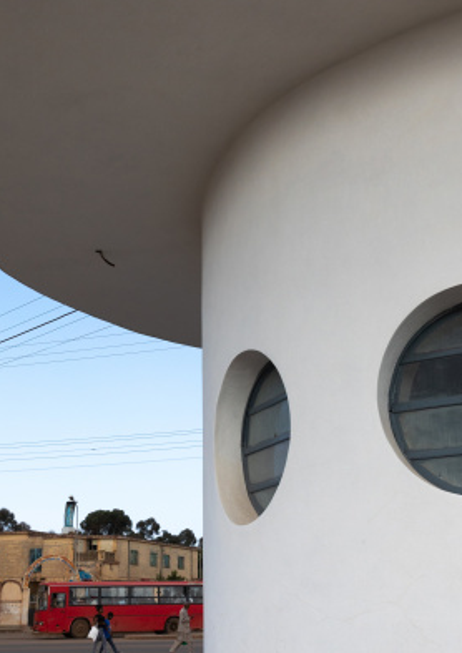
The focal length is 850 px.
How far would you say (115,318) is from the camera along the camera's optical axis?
36.0 ft

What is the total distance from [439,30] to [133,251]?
438cm

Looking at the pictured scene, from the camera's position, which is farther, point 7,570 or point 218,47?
point 7,570

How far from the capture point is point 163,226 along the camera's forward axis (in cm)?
823

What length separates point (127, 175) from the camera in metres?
7.27

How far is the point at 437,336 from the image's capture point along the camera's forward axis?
4988mm

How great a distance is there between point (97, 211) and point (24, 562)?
5741 centimetres

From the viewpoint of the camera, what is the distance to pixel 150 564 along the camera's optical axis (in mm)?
67279

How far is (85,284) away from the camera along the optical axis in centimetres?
985

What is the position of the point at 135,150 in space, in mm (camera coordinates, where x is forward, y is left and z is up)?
(6866, 764, 1407)

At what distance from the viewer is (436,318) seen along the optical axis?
5.01 metres

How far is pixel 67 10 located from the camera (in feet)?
17.2

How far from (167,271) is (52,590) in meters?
35.9

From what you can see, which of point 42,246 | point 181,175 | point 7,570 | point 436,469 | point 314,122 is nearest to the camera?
point 436,469

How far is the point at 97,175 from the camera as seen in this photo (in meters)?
7.25

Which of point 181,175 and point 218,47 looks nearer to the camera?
point 218,47

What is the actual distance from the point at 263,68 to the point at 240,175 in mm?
902

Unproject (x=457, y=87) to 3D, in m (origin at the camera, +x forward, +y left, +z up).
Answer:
(5.06, -1.34, 1.41)

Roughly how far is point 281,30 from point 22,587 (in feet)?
178

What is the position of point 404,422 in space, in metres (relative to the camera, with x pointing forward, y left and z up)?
(4.98, -1.02, -0.56)

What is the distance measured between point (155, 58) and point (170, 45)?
0.18m

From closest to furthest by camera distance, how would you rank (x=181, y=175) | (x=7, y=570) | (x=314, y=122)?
(x=314, y=122)
(x=181, y=175)
(x=7, y=570)

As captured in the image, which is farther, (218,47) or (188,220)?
(188,220)
